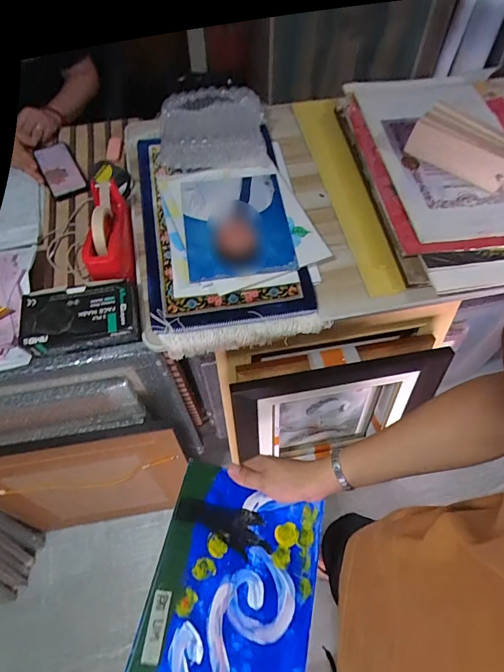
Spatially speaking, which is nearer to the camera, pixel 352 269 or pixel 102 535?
pixel 352 269

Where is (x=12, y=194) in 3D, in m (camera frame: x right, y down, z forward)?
(-0.510, -0.302, 0.848)

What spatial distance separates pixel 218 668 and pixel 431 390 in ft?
2.360

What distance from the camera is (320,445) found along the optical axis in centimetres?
127.6

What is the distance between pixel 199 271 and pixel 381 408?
25.32 inches

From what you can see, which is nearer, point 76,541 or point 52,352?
point 52,352

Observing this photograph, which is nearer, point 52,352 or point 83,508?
point 52,352

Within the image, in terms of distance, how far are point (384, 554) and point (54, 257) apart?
765mm

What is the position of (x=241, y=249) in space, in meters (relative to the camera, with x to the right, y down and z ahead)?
(-0.020, -0.164, 0.750)

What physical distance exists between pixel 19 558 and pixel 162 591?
964 mm

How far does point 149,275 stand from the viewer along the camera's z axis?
74.2 cm

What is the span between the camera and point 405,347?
0.912 metres

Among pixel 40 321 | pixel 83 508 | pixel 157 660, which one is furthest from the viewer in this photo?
pixel 83 508

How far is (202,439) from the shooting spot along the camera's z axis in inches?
51.94

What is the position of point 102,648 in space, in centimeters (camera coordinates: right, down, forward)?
(-42.4, 88.5, 112.8)

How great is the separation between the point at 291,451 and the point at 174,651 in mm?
865

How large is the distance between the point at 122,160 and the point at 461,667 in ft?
3.198

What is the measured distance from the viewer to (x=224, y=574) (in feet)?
1.566

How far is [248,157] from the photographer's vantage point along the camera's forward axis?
2.676ft

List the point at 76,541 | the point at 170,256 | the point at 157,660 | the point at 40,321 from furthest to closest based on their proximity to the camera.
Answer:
the point at 76,541, the point at 170,256, the point at 40,321, the point at 157,660

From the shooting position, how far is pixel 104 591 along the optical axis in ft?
3.958

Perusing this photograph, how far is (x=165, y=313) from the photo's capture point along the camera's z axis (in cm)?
69.8

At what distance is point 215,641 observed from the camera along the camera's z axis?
441mm
